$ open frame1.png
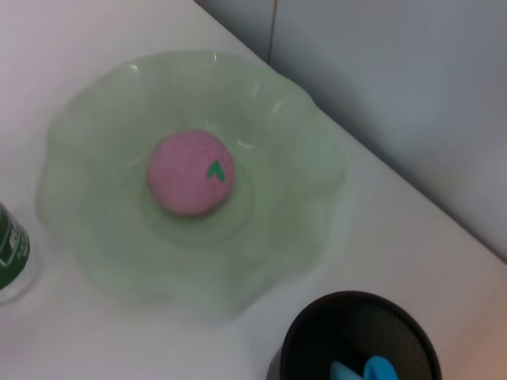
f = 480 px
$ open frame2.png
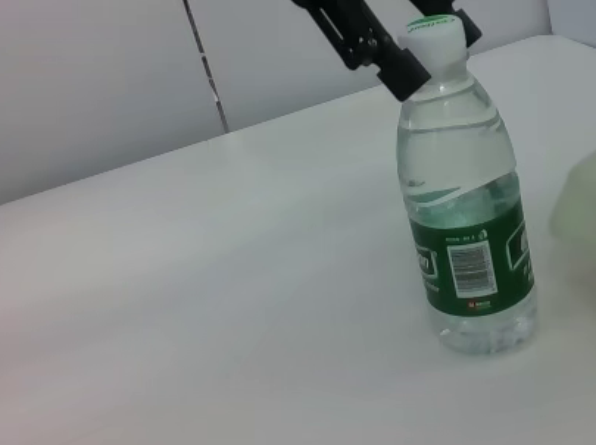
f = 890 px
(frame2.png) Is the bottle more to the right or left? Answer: Right
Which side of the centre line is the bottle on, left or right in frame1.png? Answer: Left
